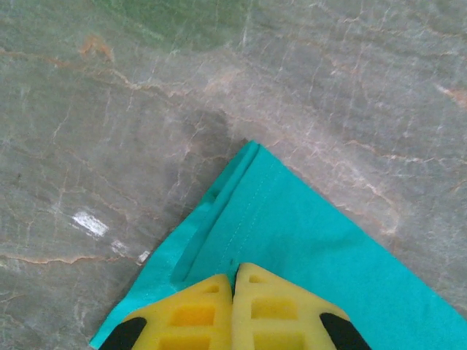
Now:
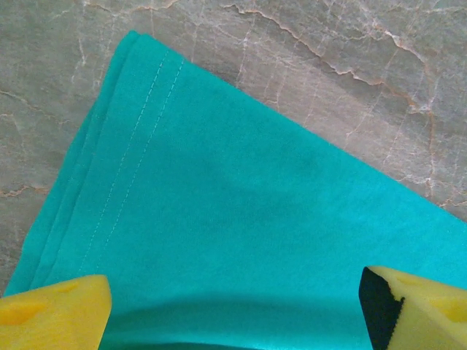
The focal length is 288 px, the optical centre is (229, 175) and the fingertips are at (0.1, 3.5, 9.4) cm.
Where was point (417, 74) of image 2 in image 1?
[385, 211]
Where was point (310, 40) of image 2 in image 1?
[319, 184]
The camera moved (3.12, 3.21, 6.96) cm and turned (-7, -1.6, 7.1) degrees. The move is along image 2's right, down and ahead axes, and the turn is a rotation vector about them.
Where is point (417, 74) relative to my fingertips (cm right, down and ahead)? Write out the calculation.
Same point in image 1: (385, 211)
Lens distortion: small
With the camera's turn undone = (385, 211) rotated by (7, 1.6, -7.1) degrees = (396, 156)
Shift in y = 156 - 74 = 82 px
Pixels from centre = 156 - 175 = -19 px
Depth = (focal length * move down - pixels from centre * move ahead) / shift = (288 * 3.21 - (-19) * 6.96) / 82 = (924.48 - (-132.24)) / 82 = 1056.72 / 82 = 12.9 cm
Right of the camera = (x - centre x) * depth / focal length = (417 - 229) * 12.9 / 288 = 8.4 cm
Down from the camera = (y - centre y) * depth / focal length = (74 - 175) * 12.9 / 288 = -4.5 cm
From the fingertips = (right, down, depth) - fingertips = (8.4, -4.5, 12.9) - (0.1, 3.5, 9.4) = (8.3, -8.0, 3.5) cm
Would closing now pinch that exact spot? no
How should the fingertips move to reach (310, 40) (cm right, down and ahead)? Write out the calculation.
Same point in image 1: (319, 184)
Lens distortion: small
With the camera's turn undone = (319, 184) rotated by (7, 1.6, -7.1) degrees = (327, 137)
Shift in y = 137 - 40 = 97 px
Pixels from centre = 137 - 175 = -38 px
Depth = (focal length * move down - pixels from centre * move ahead) / shift = (288 * 3.21 - (-38) * 6.96) / 97 = (924.48 - (-264.48)) / 97 = 1188.96 / 97 = 12.3 cm
Right of the camera = (x - centre x) * depth / focal length = (310 - 229) * 12.3 / 288 = 3.5 cm
Down from the camera = (y - centre y) * depth / focal length = (40 - 175) * 12.3 / 288 = -5.8 cm
From the fingertips = (right, down, depth) - fingertips = (3.5, -5.8, 12.3) - (0.1, 3.5, 9.4) = (3.4, -9.3, 2.9) cm
Would closing now pinch that exact spot? no
